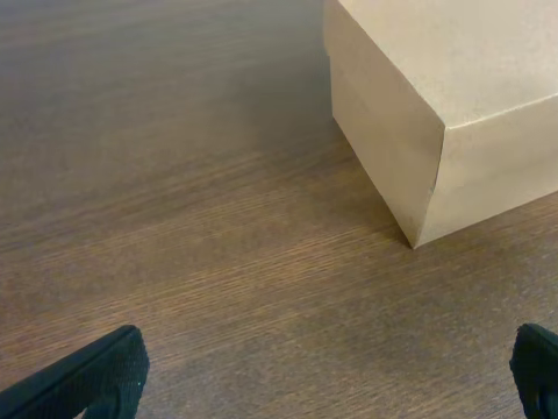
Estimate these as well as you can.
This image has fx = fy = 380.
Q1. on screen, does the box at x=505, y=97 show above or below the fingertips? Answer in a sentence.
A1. The box at x=505, y=97 appears above the fingertips in the 2D image.

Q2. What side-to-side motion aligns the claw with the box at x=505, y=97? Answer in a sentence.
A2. That's 7.2 centimetres right.

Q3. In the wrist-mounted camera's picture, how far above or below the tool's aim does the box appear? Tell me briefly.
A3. Around 4.6 centimetres up, I think.

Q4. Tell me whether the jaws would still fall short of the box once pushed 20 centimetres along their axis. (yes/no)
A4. no

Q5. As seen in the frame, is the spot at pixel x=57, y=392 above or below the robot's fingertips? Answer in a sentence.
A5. The spot at pixel x=57, y=392 appears below the robot's fingertips in the frame.

